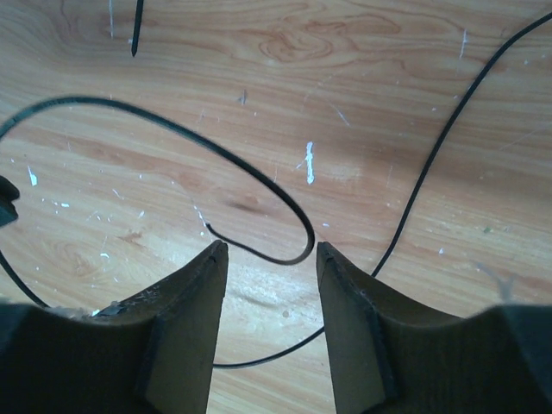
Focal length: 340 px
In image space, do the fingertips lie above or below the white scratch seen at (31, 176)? Below
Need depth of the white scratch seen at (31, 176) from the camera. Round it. 0.30 m
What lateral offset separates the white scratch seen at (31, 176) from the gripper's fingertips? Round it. Left: 0.21 m
